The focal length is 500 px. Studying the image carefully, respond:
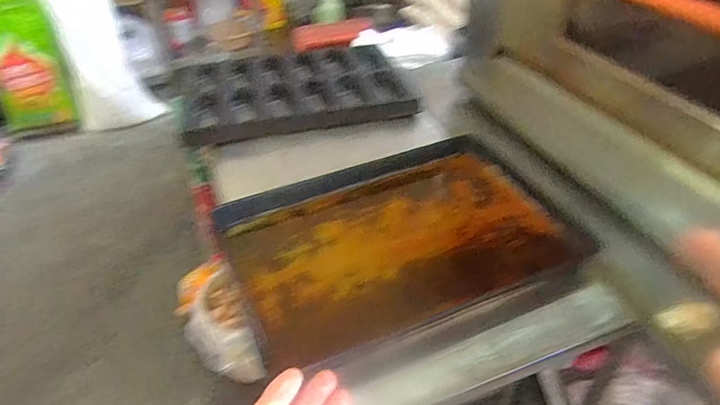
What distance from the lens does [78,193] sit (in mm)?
2361

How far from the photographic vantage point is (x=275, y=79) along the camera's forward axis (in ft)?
4.898

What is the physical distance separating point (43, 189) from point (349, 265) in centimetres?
213.0

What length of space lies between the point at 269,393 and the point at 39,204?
2446mm

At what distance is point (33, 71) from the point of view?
7.996ft

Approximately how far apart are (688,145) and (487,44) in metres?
0.573

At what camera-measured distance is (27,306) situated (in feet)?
5.749

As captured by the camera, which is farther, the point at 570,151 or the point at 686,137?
the point at 570,151

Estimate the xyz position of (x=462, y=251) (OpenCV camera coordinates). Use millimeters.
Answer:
(182, 86, 888)

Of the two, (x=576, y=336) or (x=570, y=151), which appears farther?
(x=570, y=151)

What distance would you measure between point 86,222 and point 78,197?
0.741 ft

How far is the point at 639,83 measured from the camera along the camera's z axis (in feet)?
2.932

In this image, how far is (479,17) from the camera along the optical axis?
125.8 cm

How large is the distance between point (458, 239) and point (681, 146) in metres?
0.408

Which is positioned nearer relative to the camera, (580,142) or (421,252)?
(421,252)

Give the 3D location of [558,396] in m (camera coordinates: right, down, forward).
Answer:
(0.479, 0.469, 1.208)

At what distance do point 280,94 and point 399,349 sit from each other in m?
0.846

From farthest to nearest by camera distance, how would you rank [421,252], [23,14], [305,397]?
[23,14] → [421,252] → [305,397]

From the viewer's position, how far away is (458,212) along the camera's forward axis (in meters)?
0.955

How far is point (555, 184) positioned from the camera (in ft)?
3.421

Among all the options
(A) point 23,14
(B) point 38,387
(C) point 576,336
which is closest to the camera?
(C) point 576,336

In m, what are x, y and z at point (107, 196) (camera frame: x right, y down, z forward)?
(-1.166, -0.026, 2.310)

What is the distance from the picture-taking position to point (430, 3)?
2.509 metres
